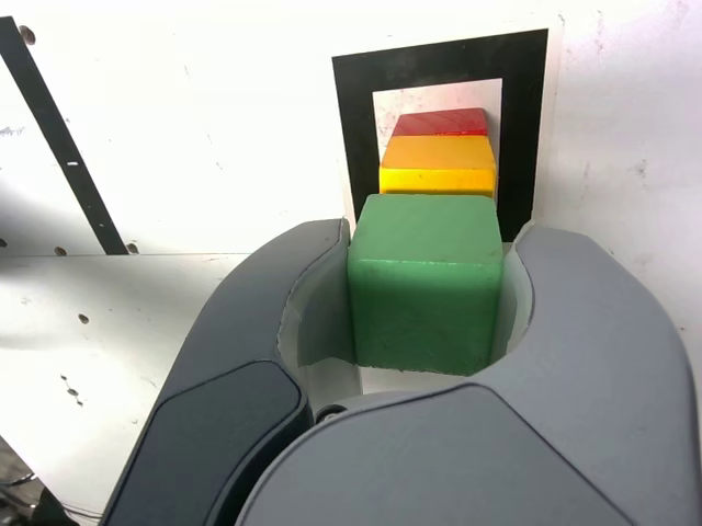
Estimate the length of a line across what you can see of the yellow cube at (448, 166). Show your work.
Actual size ≈ 3.9 cm
Edges: (381, 166), (495, 166)
Apparent size = 495 - 381 = 114 px
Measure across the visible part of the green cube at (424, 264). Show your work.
Actual size ≈ 5.1 cm
Edges: (423, 370), (426, 195)
Apparent size = √((426 - 423)² + (370 - 195)²) = 175 px
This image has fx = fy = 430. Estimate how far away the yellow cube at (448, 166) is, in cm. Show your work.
Distance from the camera = focal length × actual size / apparent size = 430 × 3.9 / 114 = 14.7 cm
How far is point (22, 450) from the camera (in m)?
0.519
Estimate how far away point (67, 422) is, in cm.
45.6
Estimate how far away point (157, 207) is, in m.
0.276
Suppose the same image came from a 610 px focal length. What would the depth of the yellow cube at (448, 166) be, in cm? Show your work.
Distance from the camera = focal length × actual size / apparent size = 610 × 3.9 / 114 = 20.9 cm
